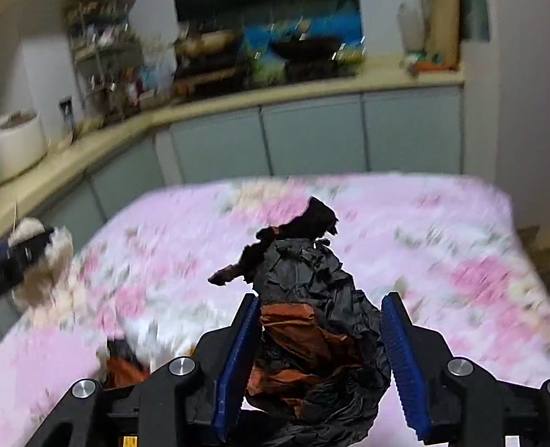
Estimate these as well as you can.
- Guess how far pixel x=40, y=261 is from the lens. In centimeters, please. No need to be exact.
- Approximately 20 centimeters
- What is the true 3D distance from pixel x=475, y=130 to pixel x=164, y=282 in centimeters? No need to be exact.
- Approximately 109 centimeters
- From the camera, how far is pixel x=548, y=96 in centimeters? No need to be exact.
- Approximately 74 centimeters
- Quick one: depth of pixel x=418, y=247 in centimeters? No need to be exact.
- Approximately 37 centimeters
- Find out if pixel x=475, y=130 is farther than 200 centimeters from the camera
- No
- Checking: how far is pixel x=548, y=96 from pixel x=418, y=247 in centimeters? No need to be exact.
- Approximately 87 centimeters
